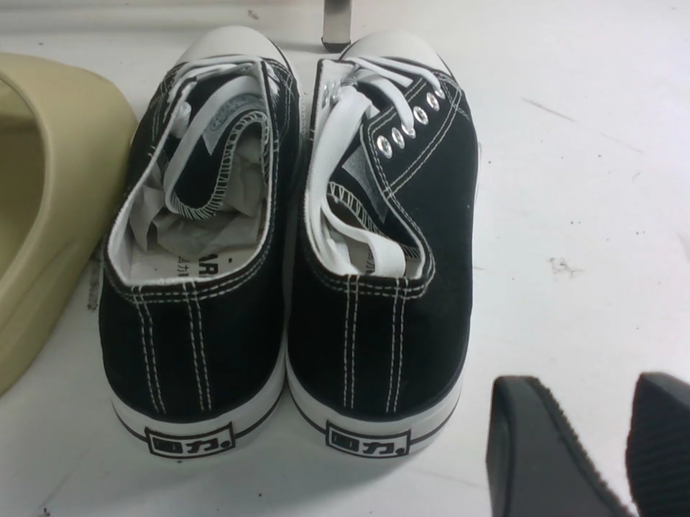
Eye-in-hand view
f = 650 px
Quick one: point x=22, y=440 nearer the lens than point x=135, y=64?
yes
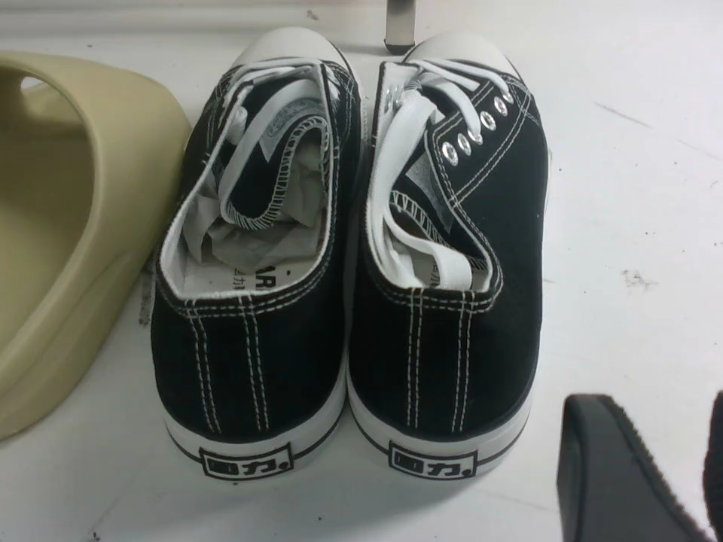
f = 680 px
Quick one: point x=320, y=23 nearer the lens than point x=227, y=506?
no
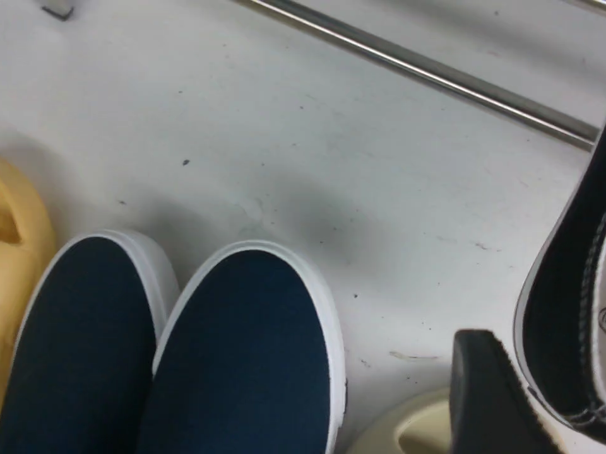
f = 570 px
Quick one: point x=68, y=301 nearer the lens than point x=242, y=82?
yes
